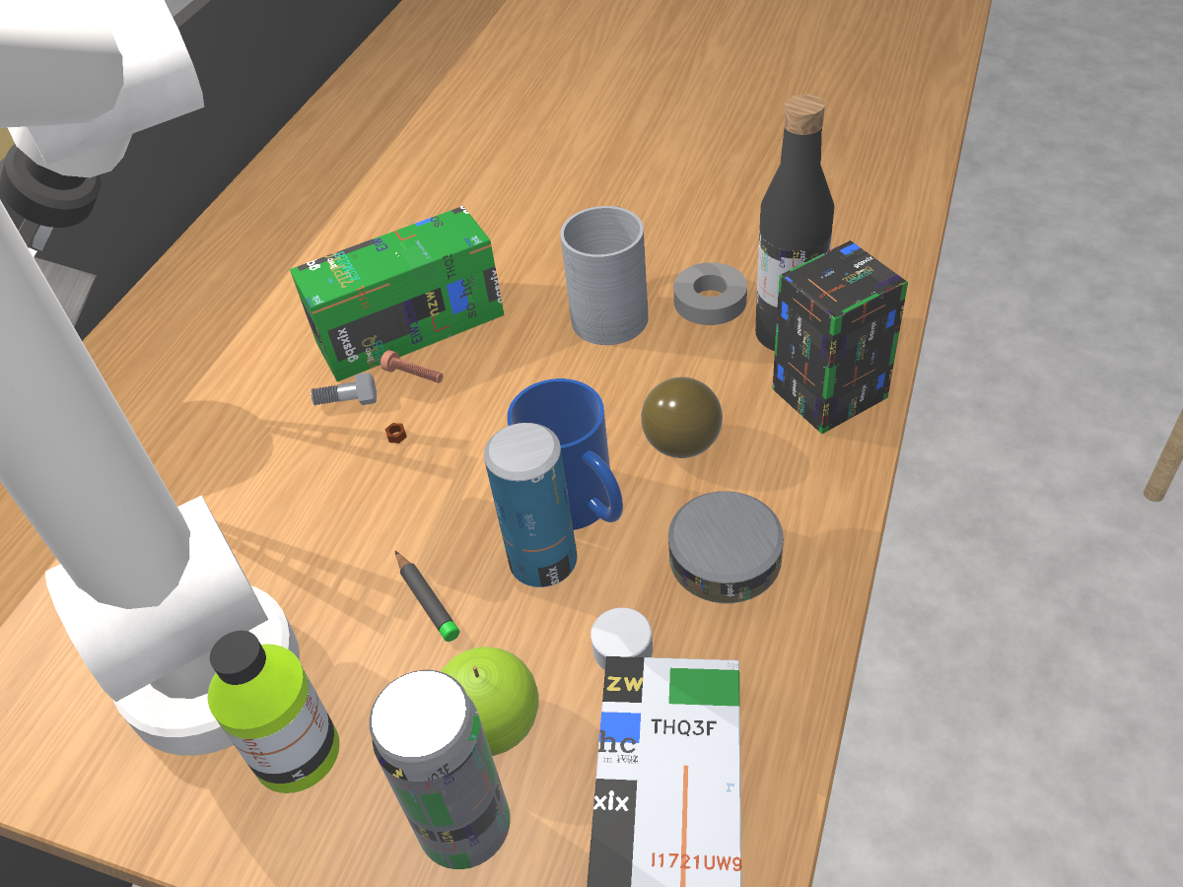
**Question:** Can you estimate how wide the roll of tape at (710, 306) actually is? I need it in meters. Roughly is fine. Leave out the unit.
**Answer:** 0.07

**Question:** The bottle at (271, 713) — depth? I need it in meters. Roughly is fine. Leave out the unit.
**Answer:** 0.65

**Question:** How far into the scene is the bolt at (395, 363), counting from the camera? I need it in meters. Roughly is fine. Leave out the unit.
**Answer:** 0.98

**Question:** I'd like to know the width of the ball at (681, 417). I need it in meters. Roughly is fine. Leave out the unit.
**Answer:** 0.06

